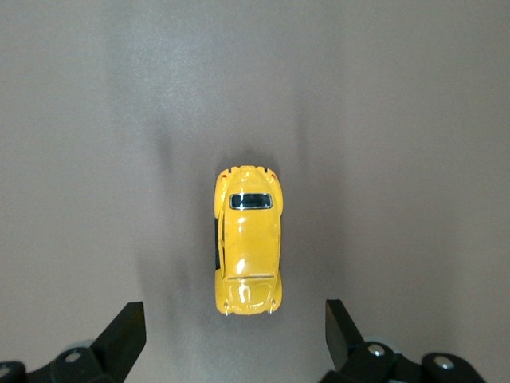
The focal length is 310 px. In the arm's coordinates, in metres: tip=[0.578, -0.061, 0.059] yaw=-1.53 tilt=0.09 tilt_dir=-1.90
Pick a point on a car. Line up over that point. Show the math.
Car: at (248, 239)
Where the gripper would land: (234, 275)
Gap right in the image: about 0.009 m
Gap up in the image: about 0.024 m
Image right, in the arm's axes = (cos(yaw), sin(yaw)) = (cos(-1.53), sin(-1.53)) = (0.041, -0.999)
Image up, in the arm's axes = (-sin(yaw), cos(yaw)) = (0.999, 0.041)
Move = gap right * image right + gap up * image up = 0.009 * (0.041, -0.999) + 0.024 * (0.999, 0.041) = (0.024, -0.008) m
Goal = tip + move = (0.578, -0.061) + (0.024, -0.008) = (0.602, -0.069) m
Length of the move = sqrt(0.024^2 + (-0.008)^2) = 0.025 m
Lined up to begin with (within 0.02 m)? 0.025 >= 0.02, so no
